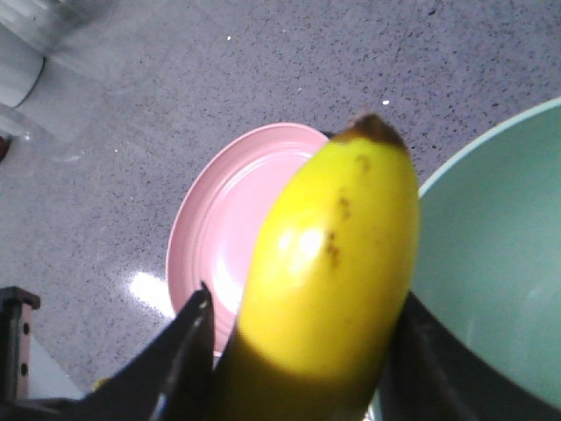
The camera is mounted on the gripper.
[request] Does pixel (462,307) lie farther from the camera than pixel (199,332)?
[reply] yes
[request] how far is it pixel (400,274) to pixel (199,332)
Roughly is fine.
[reply] 44mm
[request] What distance separates pixel (400,274) from the camera? Roughly is fine.
[reply] 88mm
[request] Can you tell me which is farther away, pixel (313,381) or pixel (110,133)?
[reply] pixel (110,133)
[request] Depth reading at pixel (268,217)? Roughly is fine.
[reply] 97mm
[request] distance from camera to pixel (38,290)? Roughly is fine.
[reply] 584mm
